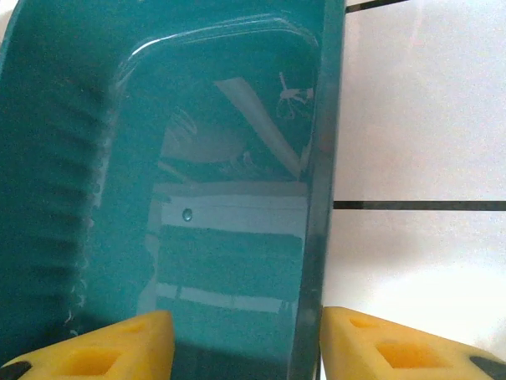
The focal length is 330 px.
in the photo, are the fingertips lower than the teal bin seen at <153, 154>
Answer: Yes.
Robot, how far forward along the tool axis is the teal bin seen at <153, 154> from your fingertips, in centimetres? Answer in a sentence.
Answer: Ignoring sideways offset, the teal bin seen at <153, 154> is ahead of the fingertips along the tool axis by 11.9 cm.
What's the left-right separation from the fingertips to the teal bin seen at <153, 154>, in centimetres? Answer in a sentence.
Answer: The left/right displacement of the teal bin seen at <153, 154> relative to the tool tip is 5.2 cm left.
